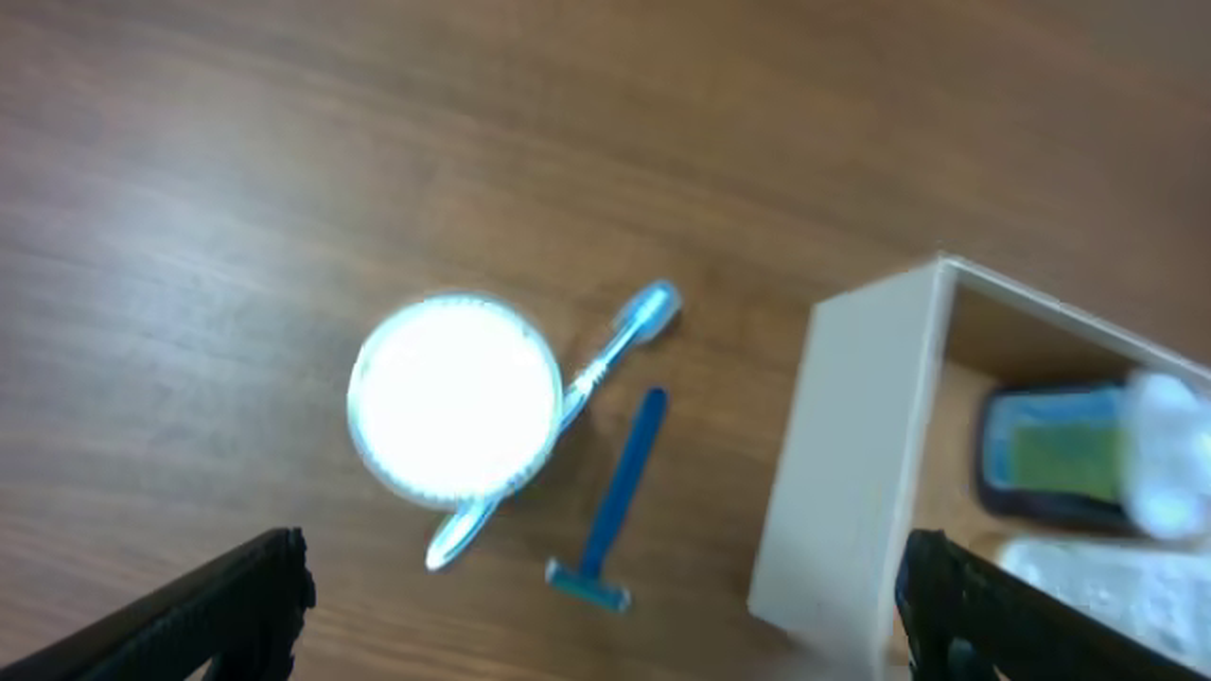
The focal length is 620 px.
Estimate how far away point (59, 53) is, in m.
0.29
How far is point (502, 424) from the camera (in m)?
0.24
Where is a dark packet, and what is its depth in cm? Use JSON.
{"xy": [1045, 454], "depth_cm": 33.2}
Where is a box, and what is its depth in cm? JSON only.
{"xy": [850, 475], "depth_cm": 28.6}
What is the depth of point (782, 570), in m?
0.32
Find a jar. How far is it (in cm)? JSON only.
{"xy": [456, 401], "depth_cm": 23.4}
